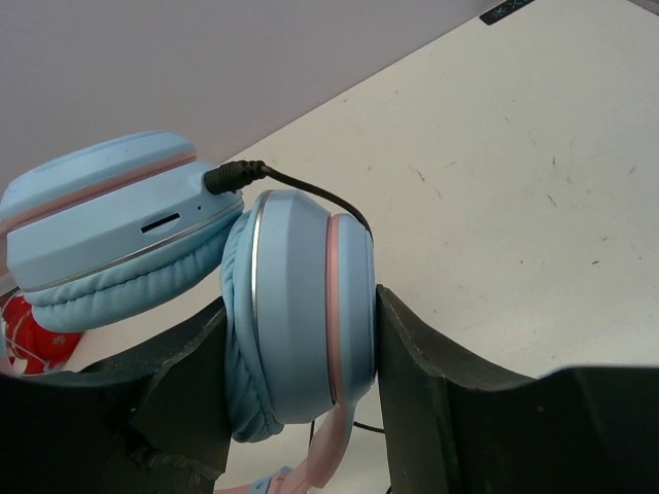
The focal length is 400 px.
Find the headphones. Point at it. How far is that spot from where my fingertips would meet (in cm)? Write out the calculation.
Where the fingertips would meet: pixel (312, 298), depth ≈ 14.9 cm
Headphones: pixel (117, 225), depth ≈ 12.7 cm
Ahead = object depth - fingertip depth = 12.7 - 14.9 = -2.2 cm
Right of the fingertips ≈ -6.1 cm
Down from the fingertips ≈ -2.5 cm
Straight-line distance = √(ahead² + right² + down²) = √((-2.2)² + (-6.1)² + (-2.5)²) = 6.9 cm
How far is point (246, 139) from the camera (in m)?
0.624
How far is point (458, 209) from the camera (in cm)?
38.9
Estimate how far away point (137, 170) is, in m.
0.135
